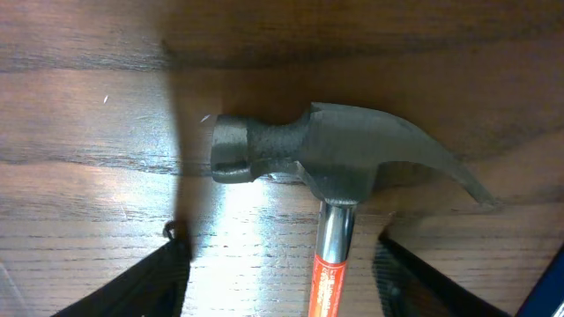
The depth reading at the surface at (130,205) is 9 centimeters.
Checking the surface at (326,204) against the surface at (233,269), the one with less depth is the surface at (326,204).
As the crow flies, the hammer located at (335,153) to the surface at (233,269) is 6 centimeters.
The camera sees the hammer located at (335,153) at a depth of 6 centimeters.
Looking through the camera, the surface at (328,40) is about 7 centimeters away.
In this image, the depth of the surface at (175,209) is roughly 9 centimeters.
